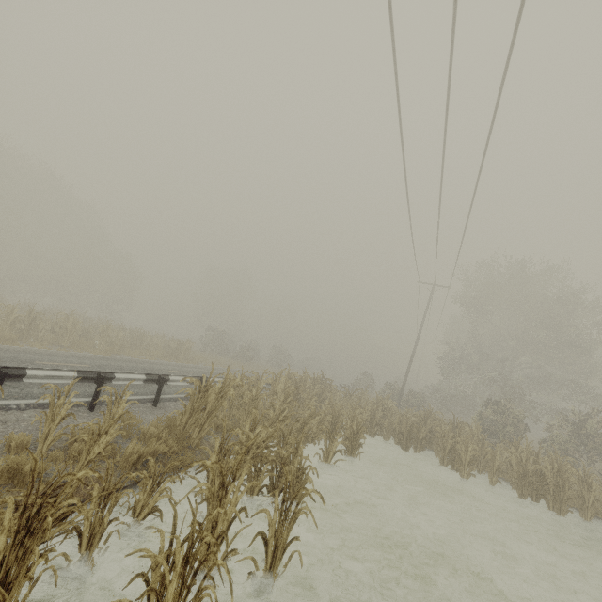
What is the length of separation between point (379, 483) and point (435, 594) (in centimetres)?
482

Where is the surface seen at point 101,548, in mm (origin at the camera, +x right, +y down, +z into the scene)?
(-2442, 3028, 3678)

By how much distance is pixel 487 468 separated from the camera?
37.4 feet

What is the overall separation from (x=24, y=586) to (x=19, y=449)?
219 centimetres

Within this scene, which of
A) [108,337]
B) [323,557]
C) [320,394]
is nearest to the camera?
[323,557]

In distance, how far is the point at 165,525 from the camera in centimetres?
511

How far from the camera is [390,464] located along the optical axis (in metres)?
11.9

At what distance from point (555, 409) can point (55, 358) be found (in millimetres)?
33855

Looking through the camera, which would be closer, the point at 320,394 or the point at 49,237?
the point at 320,394

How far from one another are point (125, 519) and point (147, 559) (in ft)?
2.20

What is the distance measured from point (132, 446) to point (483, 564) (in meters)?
7.83

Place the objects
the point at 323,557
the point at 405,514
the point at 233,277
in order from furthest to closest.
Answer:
1. the point at 233,277
2. the point at 405,514
3. the point at 323,557

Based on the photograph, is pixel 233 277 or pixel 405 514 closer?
pixel 405 514

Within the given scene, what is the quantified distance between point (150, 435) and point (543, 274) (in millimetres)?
34765

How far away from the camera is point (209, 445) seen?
7473mm

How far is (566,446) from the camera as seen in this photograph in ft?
51.4

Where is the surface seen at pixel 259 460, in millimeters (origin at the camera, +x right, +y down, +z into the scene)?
(-902, 3437, 6488)

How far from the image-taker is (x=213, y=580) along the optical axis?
139 inches

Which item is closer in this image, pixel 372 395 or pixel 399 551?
pixel 399 551

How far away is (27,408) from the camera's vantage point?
6473mm

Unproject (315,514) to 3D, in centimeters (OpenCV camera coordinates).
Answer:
(33, 489, 688)
